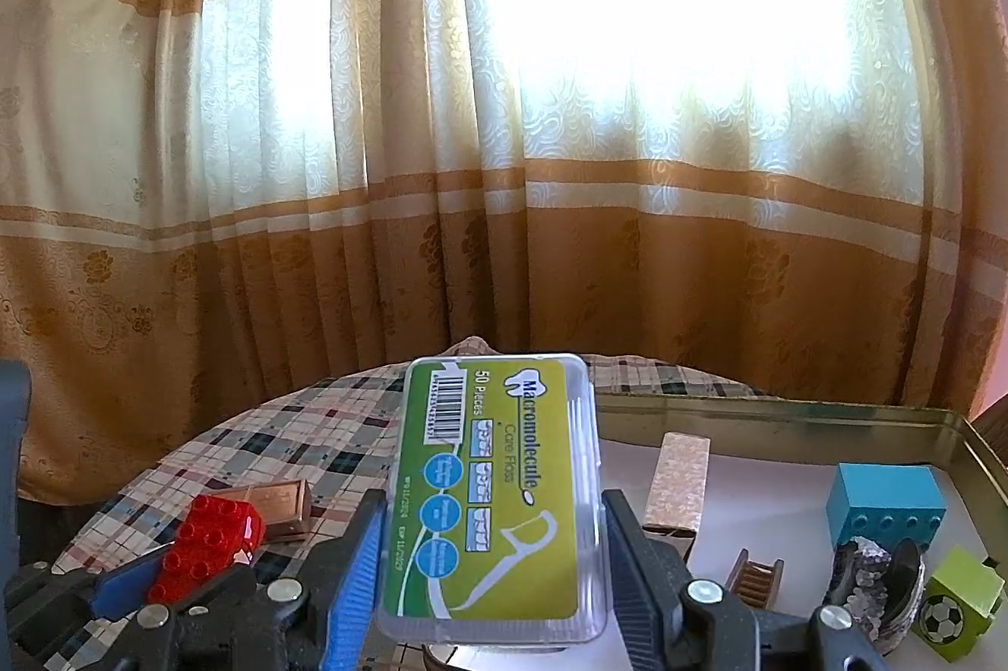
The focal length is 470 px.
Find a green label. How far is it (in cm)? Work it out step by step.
Location: (497, 494)
Opposite edges: (396, 489), (573, 489)
Apparent span = 573 - 396 = 177 px
Real span ≈ 4.2 cm
Depth = focal length × real span / apparent span = 470 × 4.2 / 177 = 11.2 cm
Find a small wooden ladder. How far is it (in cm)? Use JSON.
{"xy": [759, 574], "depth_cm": 16.8}
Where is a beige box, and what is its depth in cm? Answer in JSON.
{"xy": [678, 490], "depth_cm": 19.2}
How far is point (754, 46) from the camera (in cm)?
35.5
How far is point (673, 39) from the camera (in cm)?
41.6
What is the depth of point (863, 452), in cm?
22.5
